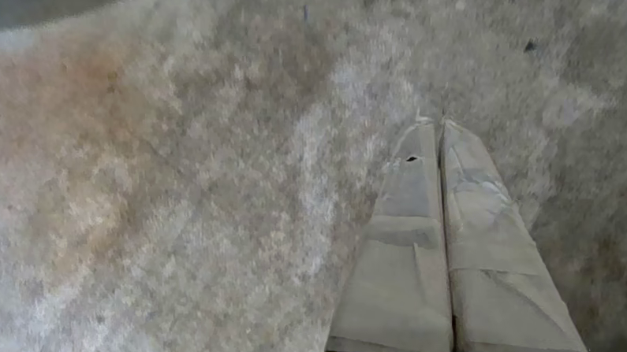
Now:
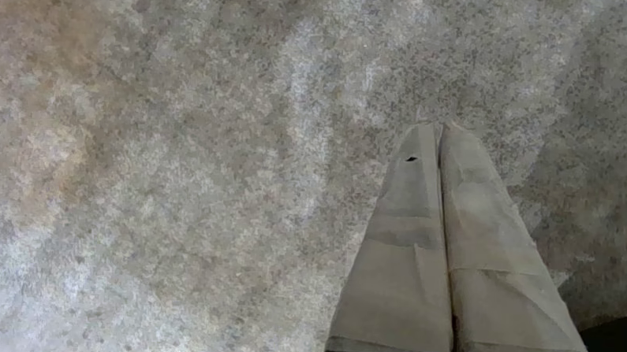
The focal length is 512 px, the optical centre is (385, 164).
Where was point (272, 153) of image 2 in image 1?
[284, 216]
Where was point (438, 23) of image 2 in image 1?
[426, 104]
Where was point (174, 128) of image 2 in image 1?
[200, 195]
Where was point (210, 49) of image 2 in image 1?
[236, 127]
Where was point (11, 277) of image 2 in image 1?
[32, 339]
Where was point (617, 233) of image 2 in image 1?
[592, 285]
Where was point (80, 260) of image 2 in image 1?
[100, 320]
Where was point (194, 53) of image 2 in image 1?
[222, 130]
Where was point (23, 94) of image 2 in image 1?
[71, 166]
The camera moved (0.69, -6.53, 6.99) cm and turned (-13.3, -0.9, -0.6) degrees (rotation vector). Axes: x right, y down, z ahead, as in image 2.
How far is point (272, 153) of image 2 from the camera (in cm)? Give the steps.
Match in image 1: (284, 216)
Lens distortion: small
Corrected for the turn = (284, 216) rotated by (13.3, 0.9, 0.6) degrees = (292, 96)
Parallax in y = 96 - 153 = -57 px
Pixels from centre = 96 - 164 = -68 px
Depth = (focal length * move down - pixels from centre * move ahead) / parallax = (512 * (-6.53) - (-68) * 6.99) / (-57) = (-3343.36 - (-475.32)) / (-57) = -2868.04 / (-57) = 50.3 cm
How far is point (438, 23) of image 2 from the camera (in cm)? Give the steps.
Match in image 1: (426, 104)
Lens distortion: small
Corrected for the turn = (426, 104) rotated by (13.3, 0.9, 0.6) degrees = (438, -22)
Parallax in y = -22 - 23 = -45 px
Pixels from centre = -22 - 164 = -186 px
Depth = (focal length * move down - pixels from centre * move ahead) / parallax = (512 * (-6.53) - (-186) * 6.99) / (-45) = (-3343.36 - (-1300.14)) / (-45) = -2043.22 / (-45) = 45.4 cm
